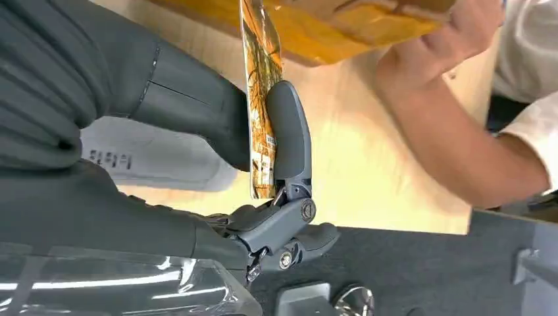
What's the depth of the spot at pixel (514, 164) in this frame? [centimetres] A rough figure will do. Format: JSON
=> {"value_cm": 40}
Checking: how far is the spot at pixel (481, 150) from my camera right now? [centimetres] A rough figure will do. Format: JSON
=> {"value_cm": 40}
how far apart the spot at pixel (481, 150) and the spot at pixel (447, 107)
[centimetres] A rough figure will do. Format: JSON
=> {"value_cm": 8}
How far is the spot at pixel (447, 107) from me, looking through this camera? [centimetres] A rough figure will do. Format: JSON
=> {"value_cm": 38}
